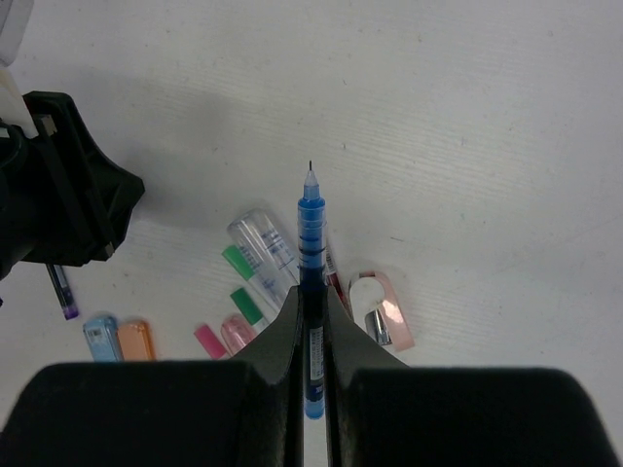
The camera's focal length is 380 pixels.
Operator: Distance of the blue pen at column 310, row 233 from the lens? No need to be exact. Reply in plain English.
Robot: Roughly 128 millimeters from the viewpoint.
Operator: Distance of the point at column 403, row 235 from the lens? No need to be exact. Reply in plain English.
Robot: Roughly 298 millimeters from the viewpoint.
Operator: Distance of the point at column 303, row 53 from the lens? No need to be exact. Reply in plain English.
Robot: Roughly 287 millimeters from the viewpoint.
